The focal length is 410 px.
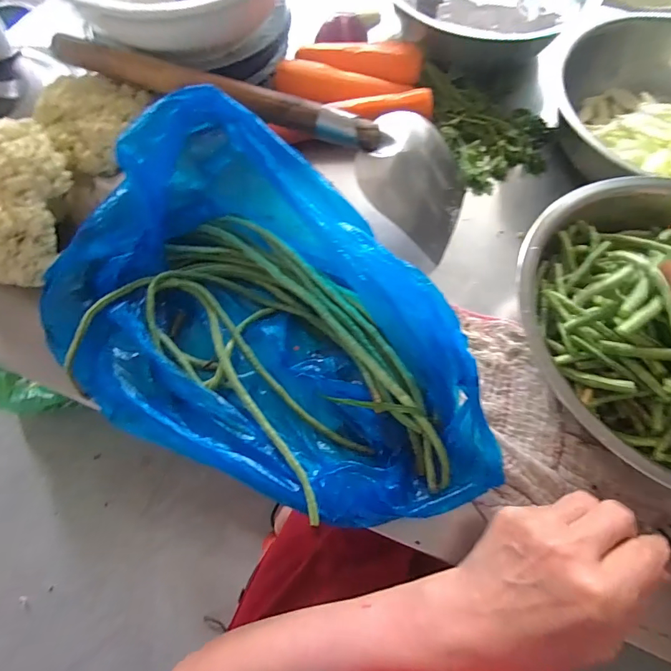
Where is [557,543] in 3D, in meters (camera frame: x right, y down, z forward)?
(0.126, 0.118, 0.229)

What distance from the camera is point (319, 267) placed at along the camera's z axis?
0.37 metres

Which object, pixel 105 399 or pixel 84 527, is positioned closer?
pixel 105 399

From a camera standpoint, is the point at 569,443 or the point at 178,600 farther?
the point at 178,600

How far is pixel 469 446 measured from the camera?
1.020 feet

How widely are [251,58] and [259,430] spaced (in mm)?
447

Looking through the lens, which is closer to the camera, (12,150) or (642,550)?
(642,550)

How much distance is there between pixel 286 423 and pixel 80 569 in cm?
99.7

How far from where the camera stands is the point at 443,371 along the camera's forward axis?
0.31 metres

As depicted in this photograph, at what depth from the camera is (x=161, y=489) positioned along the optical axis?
3.474 feet

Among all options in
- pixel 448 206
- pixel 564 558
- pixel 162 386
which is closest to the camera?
pixel 564 558

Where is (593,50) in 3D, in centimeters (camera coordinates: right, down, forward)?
(28.5, -31.5, 44.7)

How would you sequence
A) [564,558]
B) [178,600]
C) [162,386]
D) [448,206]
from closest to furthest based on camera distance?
1. [564,558]
2. [162,386]
3. [448,206]
4. [178,600]

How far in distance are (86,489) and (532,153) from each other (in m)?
1.24

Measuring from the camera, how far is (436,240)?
423 mm

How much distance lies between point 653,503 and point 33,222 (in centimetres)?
58.0

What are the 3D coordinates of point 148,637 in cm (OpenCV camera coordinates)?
(-42.4, 68.5, 92.0)

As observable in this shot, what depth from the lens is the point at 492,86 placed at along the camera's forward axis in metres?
0.54

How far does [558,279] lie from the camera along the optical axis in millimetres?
358

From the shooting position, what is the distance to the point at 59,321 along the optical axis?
0.35 metres

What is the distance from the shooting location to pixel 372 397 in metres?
0.34

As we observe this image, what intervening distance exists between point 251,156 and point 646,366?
0.37 meters

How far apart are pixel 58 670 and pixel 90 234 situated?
3.573 ft
